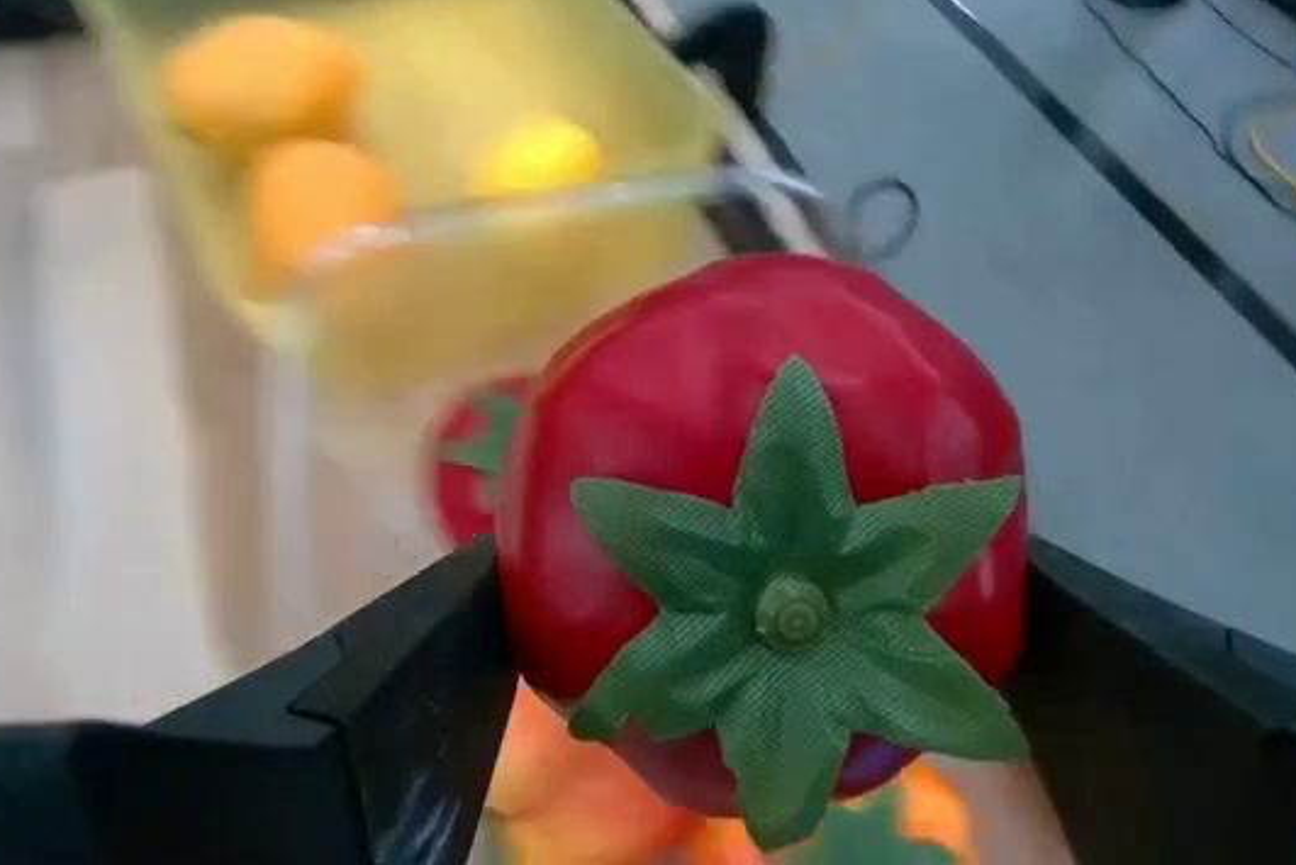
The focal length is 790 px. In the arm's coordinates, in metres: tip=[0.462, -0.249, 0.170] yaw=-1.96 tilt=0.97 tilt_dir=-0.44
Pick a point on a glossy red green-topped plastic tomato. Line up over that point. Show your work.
Glossy red green-topped plastic tomato: at (758, 556)
Spot straight below the gripper: (753, 567)
Gap right in the picture ≈ -0.005 m
Gap up in the picture ≈ -0.013 m
Picture right, in the arm's axes = (cos(yaw), sin(yaw)) = (cos(-1.96), sin(-1.96)) = (-0.379, -0.925)
Picture up, in the arm's axes = (-sin(yaw), cos(yaw)) = (0.925, -0.379)
Move = gap right × picture right + gap up × picture up = -0.005 × (-0.379, -0.925) + (-0.013) × (0.925, -0.379) = (-0.010, 0.010) m
Goal = tip + move = (0.462, -0.249) + (-0.010, 0.010) = (0.452, -0.239) m
Length of the move = √((-0.010)² + 0.010²) = 0.014 m
Lined up before moving (within 0.02 m)? 0.014 < 0.02, so yes
